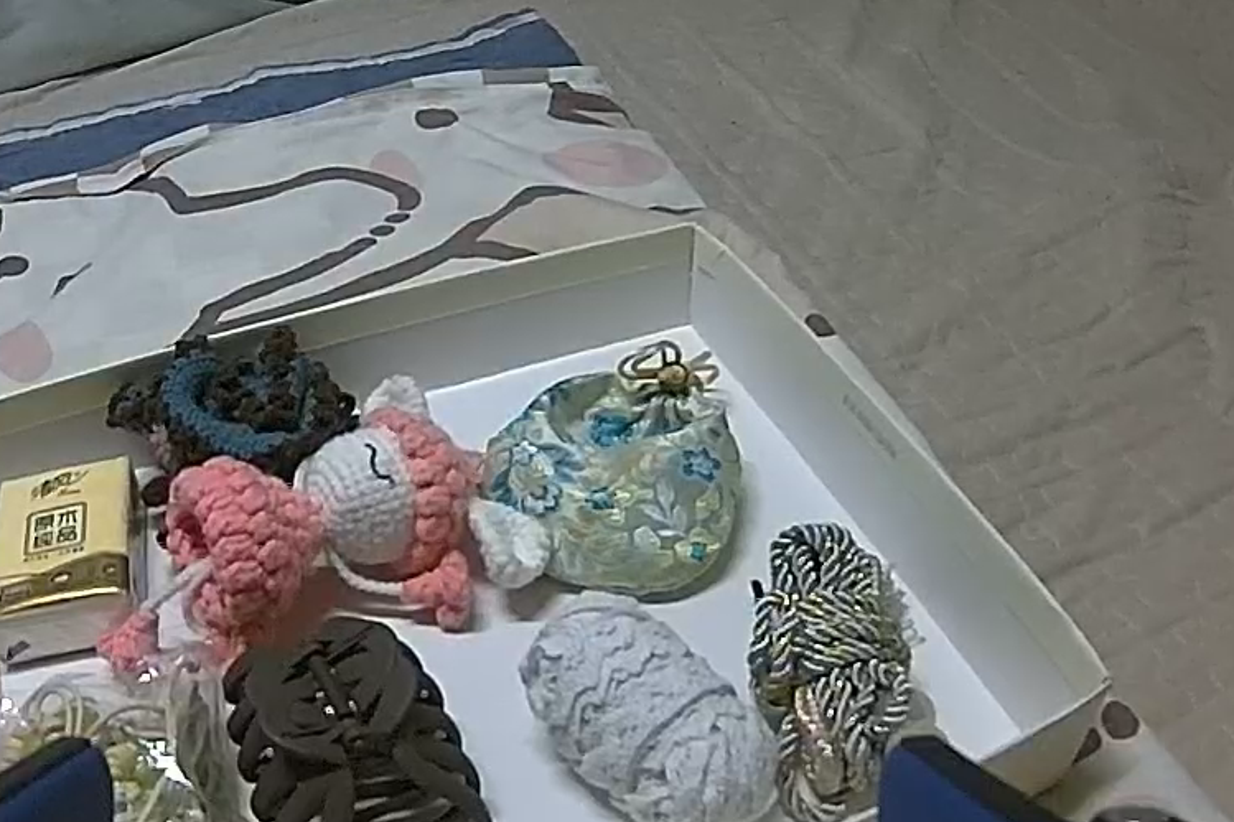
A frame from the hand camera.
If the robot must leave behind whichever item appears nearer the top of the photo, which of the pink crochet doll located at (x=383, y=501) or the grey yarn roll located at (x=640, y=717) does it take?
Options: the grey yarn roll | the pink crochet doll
the grey yarn roll
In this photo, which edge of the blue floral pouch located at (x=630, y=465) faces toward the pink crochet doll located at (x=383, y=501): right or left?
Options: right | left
left
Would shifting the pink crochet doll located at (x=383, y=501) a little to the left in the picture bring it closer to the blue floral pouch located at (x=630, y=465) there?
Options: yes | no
no
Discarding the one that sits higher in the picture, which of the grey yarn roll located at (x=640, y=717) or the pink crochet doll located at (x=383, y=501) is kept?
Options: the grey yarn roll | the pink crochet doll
the grey yarn roll
